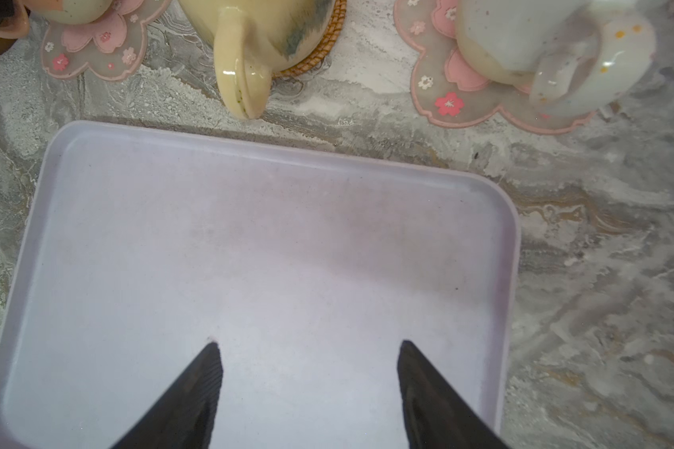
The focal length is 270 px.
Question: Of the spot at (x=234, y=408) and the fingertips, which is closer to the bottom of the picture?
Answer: The spot at (x=234, y=408)

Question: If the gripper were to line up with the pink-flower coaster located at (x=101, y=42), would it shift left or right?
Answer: Left

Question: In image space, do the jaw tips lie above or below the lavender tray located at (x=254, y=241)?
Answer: Below

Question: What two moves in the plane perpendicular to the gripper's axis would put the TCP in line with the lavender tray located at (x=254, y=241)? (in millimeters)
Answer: 41 mm left, 28 mm down

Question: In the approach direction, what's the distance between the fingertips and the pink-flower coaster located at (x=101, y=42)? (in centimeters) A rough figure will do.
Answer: ~23 cm

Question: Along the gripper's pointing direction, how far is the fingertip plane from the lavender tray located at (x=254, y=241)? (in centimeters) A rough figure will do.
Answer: ~11 cm

